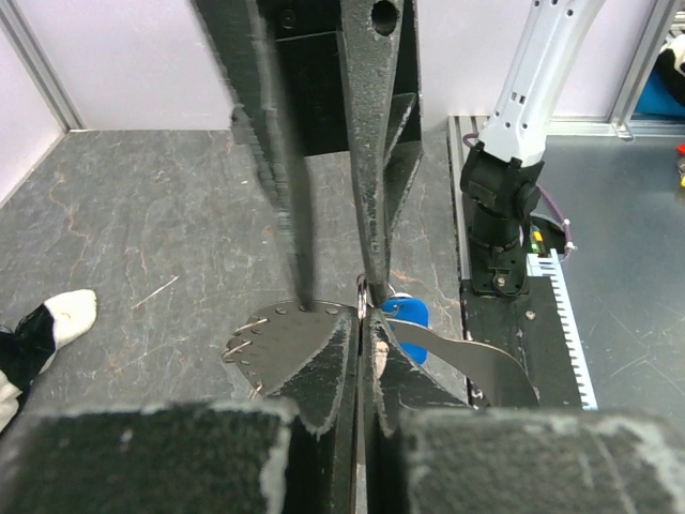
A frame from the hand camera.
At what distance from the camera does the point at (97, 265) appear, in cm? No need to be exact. Approximately 65 centimetres
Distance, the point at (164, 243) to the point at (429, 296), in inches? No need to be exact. Approximately 15 inches
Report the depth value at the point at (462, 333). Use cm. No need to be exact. Approximately 53 centimetres
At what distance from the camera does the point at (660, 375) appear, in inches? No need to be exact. Approximately 19 inches
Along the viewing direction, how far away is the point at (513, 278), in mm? Approximately 564 millimetres
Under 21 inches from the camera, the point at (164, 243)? No
